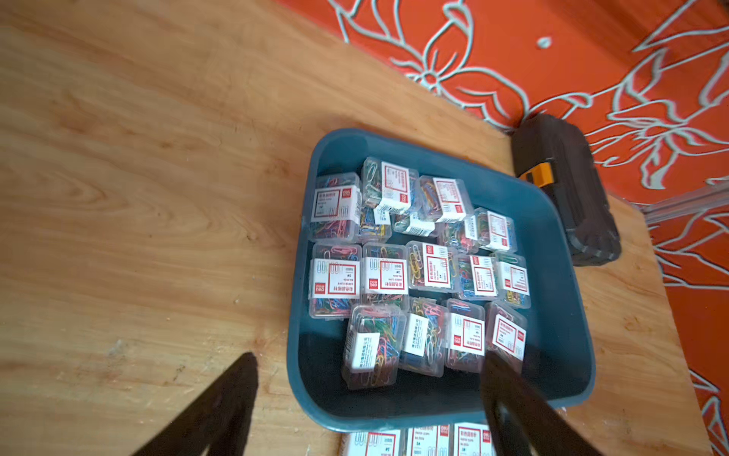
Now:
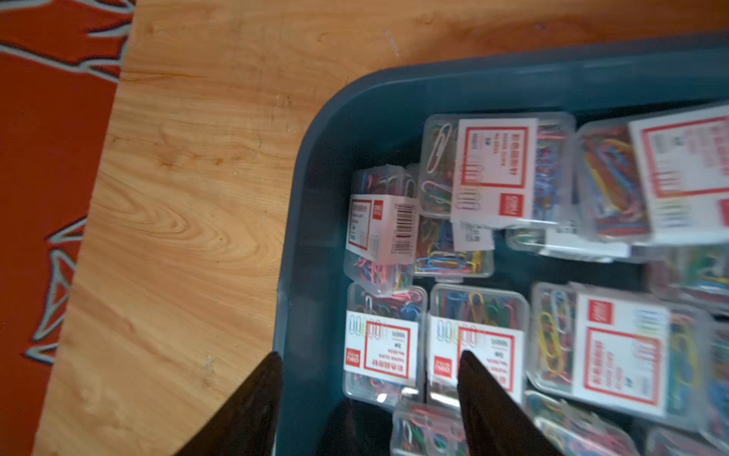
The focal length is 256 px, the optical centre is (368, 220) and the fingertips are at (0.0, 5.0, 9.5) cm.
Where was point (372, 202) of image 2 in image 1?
[341, 190]
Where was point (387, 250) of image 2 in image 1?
[353, 214]
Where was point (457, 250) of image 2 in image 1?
[376, 223]
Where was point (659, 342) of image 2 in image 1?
[446, 259]
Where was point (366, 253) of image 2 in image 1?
[336, 217]
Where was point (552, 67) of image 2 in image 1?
[414, 151]
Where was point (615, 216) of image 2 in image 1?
[431, 210]
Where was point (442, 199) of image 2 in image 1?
[376, 193]
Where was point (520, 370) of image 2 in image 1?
[406, 279]
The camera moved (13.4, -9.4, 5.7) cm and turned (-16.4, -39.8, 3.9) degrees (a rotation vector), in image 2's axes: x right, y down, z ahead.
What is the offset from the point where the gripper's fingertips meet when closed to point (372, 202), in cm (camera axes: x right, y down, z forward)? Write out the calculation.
Same point in image 1: (341, 190)
Lens distortion: small
Without the rotation = (341, 190) rotated by (16.4, 39.8, -3.9) degrees = (541, 88)
Shift in x = 541 - 372 = 169 px
Pixels from centre = 541 - 368 = 173 px
Depth = (focal length * move right - pixels from centre * move ahead) / shift = (256 * 13.4 - 173 * 5.7) / 169 = (3430.4 - 986.1) / 169 = 2444.3 / 169 = 14.5 cm
Right of the camera = (x - centre x) * depth / focal length = (372 - 368) * 14.5 / 256 = 0.2 cm
Down from the camera = (y - centre y) * depth / focal length = (202 - 220) * 14.5 / 256 = -1.0 cm
Offset = (right, down, depth) - fingertips = (0.2, -1.0, 14.5) - (0.0, 5.0, 9.5) = (0.2, -6.0, 5.0) cm
If I closed now, would that point be between the fingertips? no
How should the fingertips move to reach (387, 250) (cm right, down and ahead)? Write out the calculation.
Same point in image 1: (353, 214)
Lens distortion: small
Without the rotation = (353, 214) rotated by (16.4, 39.8, -3.9) degrees = (560, 117)
Shift in x = 560 - 387 = 173 px
Pixels from centre = 560 - 368 = 192 px
Depth = (focal length * move right - pixels from centre * move ahead) / shift = (256 * 13.4 - 192 * 5.7) / 173 = (3430.4 - 1094.4) / 173 = 2336 / 173 = 13.5 cm
Right of the camera = (x - centre x) * depth / focal length = (387 - 368) * 13.5 / 256 = 1.0 cm
Down from the camera = (y - centre y) * depth / focal length = (250 - 220) * 13.5 / 256 = 1.6 cm
Offset = (right, down, depth) - fingertips = (1.0, 1.6, 13.5) - (0.0, 5.0, 9.5) = (1.0, -3.4, 4.0) cm
If I closed now, would that point be between the fingertips? no
